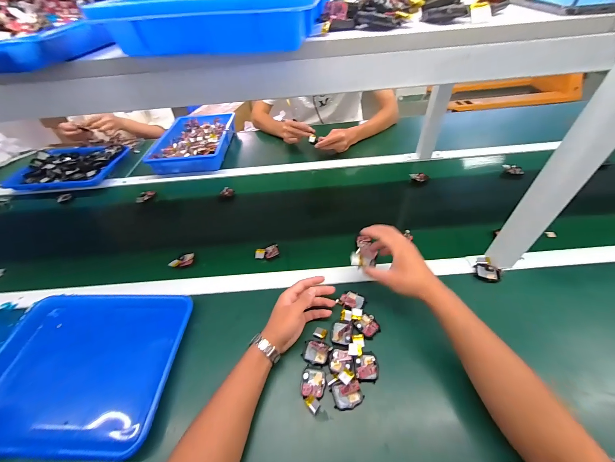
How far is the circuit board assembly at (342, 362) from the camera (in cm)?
44.0
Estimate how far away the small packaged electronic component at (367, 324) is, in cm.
47.9
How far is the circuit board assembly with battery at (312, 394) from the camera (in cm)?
41.2
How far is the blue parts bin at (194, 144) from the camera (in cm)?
99.0
